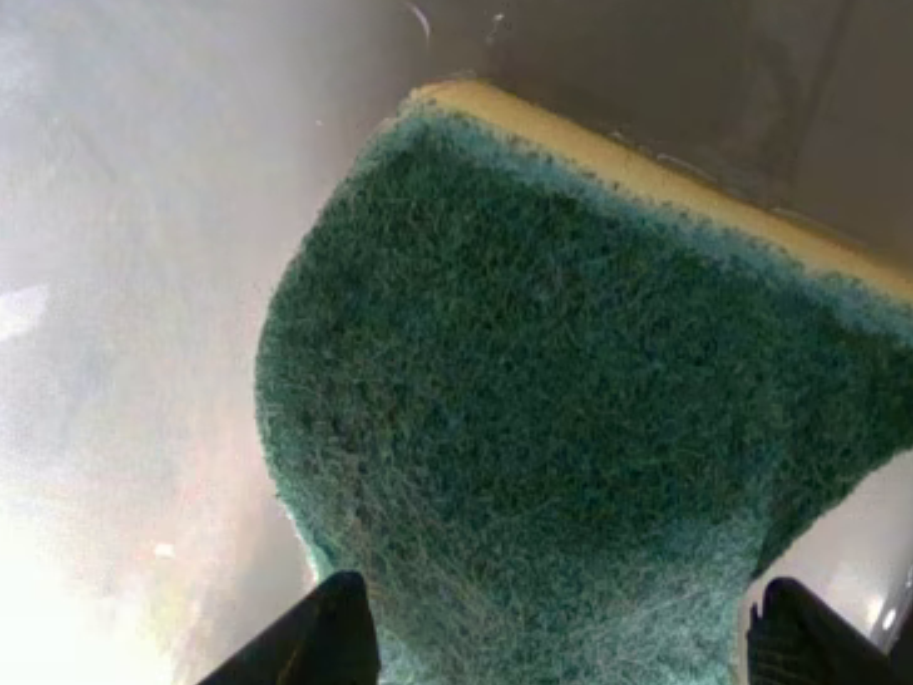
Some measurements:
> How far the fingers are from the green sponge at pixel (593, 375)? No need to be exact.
Approximately 0.03 metres.
